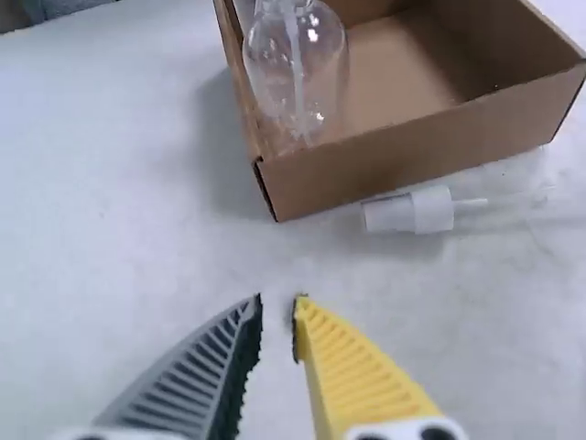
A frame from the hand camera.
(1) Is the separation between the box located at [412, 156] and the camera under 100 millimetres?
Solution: no
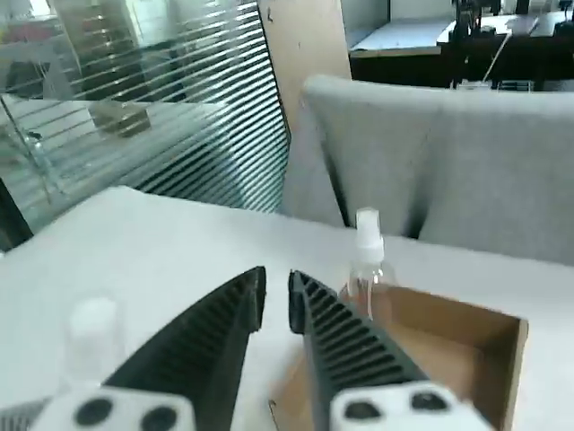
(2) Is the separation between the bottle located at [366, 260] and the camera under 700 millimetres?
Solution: yes
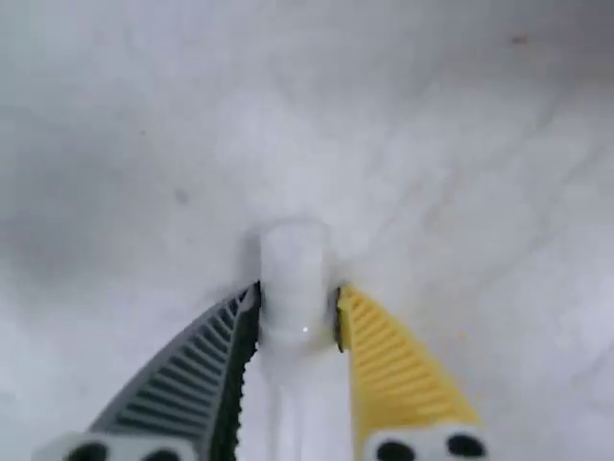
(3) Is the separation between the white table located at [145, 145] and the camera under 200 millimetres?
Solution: yes
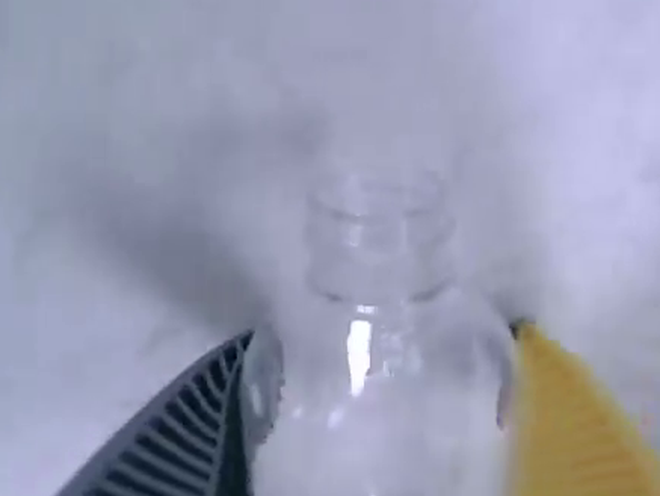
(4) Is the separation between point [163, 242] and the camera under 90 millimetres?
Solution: no
